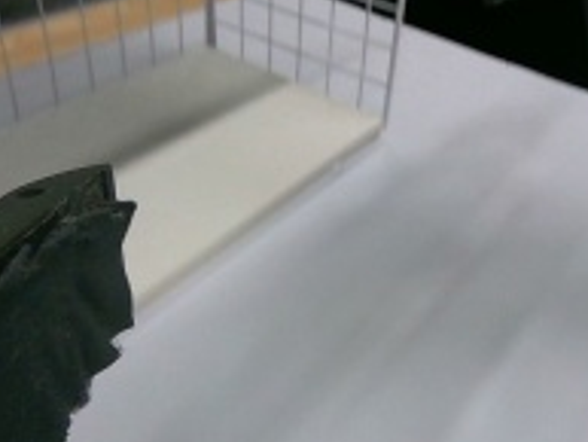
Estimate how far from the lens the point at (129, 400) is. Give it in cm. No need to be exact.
Roughly 27 centimetres.
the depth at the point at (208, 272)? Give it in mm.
The point at (208, 272) sits about 331 millimetres away.
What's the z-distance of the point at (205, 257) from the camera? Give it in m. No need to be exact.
0.33 metres or so.
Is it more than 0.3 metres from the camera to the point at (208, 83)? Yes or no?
Yes
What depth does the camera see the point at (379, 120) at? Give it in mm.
I'd say 424 millimetres.
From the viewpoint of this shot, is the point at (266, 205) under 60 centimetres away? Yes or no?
Yes
